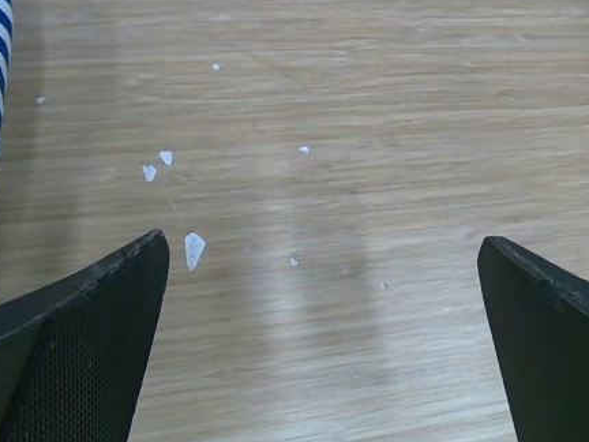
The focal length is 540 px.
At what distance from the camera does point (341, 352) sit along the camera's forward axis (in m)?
0.253

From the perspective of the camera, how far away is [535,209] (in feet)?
0.899

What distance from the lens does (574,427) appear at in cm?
9.6

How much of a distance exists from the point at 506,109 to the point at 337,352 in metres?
0.157

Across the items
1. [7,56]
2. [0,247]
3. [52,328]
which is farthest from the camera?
[0,247]

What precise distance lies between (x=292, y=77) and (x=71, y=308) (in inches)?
7.63

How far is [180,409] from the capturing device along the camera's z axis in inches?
9.53

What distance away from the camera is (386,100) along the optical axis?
0.892ft

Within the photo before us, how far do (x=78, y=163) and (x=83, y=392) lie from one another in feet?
0.550

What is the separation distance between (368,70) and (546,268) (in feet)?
0.597

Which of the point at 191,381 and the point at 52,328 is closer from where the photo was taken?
the point at 52,328

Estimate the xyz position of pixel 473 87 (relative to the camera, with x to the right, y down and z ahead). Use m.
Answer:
(0.097, -0.072, 0.279)

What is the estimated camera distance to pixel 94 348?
4.31 inches

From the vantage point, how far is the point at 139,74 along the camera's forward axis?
0.259m

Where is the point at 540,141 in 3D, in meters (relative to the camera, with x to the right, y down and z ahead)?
(0.134, -0.043, 0.279)

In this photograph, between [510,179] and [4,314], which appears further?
[510,179]

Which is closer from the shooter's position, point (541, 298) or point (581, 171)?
point (541, 298)

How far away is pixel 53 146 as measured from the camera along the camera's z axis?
0.821 ft

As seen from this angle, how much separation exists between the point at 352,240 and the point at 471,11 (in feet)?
0.481

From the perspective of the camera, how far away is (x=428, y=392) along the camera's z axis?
25.5 centimetres

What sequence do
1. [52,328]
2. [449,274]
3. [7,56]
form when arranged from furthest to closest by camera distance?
[449,274]
[7,56]
[52,328]

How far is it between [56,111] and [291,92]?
4.31 inches

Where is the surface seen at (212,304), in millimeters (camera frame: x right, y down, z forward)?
(-37, 38, 249)
